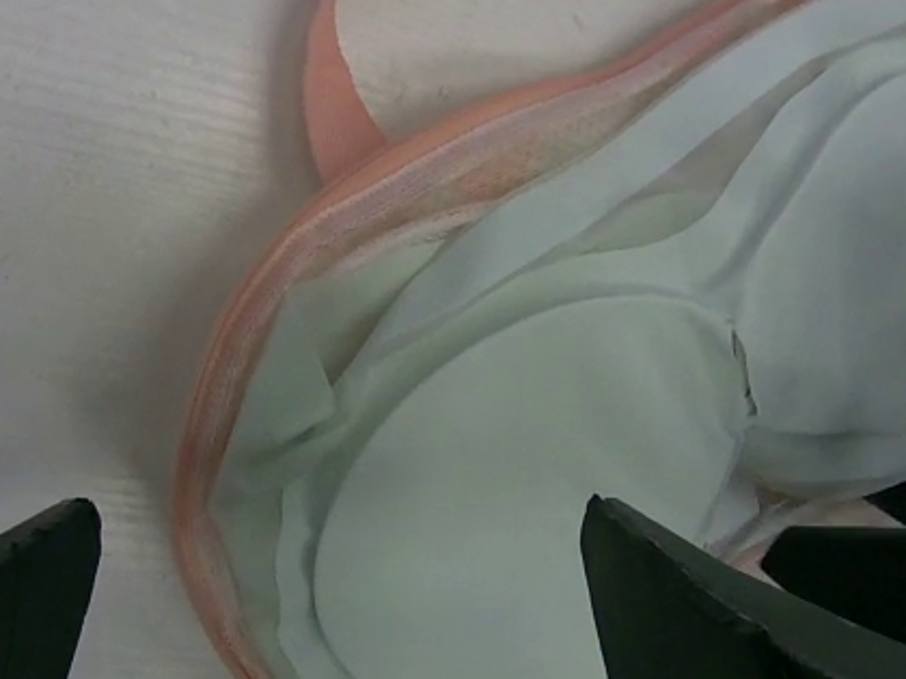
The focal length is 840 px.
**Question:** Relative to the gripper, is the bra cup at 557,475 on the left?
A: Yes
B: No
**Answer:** B

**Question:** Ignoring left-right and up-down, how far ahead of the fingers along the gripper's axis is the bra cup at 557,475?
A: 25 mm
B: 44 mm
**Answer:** B

